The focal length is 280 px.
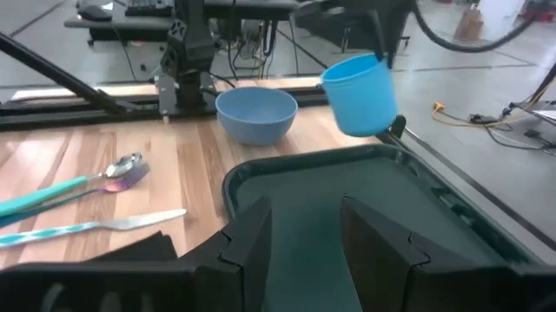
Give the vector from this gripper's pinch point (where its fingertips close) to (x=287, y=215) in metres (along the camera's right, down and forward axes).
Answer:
(0.001, 0.064, 0.290)

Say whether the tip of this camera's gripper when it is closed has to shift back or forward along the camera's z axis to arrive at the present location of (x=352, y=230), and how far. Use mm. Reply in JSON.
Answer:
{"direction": "back", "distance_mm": 19}

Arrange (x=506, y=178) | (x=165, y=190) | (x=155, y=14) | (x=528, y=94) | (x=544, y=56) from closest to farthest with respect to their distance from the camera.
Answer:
1. (x=165, y=190)
2. (x=155, y=14)
3. (x=506, y=178)
4. (x=528, y=94)
5. (x=544, y=56)

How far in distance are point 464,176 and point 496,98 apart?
6.042 ft

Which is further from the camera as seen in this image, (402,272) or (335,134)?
(335,134)

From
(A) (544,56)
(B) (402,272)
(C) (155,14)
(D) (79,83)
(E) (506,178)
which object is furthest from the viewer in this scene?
(A) (544,56)

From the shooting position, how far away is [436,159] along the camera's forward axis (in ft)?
6.971

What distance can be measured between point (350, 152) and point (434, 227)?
18.1 centimetres

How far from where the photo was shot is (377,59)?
34.7 centimetres

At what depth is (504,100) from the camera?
124.57 inches

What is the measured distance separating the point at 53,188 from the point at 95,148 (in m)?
0.110

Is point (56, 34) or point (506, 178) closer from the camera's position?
point (506, 178)

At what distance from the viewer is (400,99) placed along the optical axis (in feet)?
9.729

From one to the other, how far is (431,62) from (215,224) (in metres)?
4.601

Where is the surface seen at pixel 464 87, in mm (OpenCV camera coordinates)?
(2261, -860, 3403)

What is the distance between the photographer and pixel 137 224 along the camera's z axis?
36.6 cm

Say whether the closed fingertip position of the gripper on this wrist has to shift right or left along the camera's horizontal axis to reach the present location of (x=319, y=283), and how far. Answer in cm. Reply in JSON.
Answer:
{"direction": "right", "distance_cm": 3.6}

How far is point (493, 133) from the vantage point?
2518 millimetres

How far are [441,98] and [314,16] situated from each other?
3272 mm

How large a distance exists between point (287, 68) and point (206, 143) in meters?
2.902

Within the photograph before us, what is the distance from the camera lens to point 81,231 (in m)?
0.348

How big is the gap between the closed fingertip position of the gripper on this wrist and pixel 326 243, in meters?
0.278

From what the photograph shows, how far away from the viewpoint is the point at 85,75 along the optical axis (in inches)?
104.47

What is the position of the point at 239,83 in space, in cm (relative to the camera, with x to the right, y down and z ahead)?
(-10.4, -19.4, 73.8)

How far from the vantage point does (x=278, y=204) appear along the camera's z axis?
0.415 m

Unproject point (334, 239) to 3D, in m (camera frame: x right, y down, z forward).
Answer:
(0.074, 0.109, 0.372)

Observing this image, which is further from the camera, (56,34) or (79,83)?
(56,34)
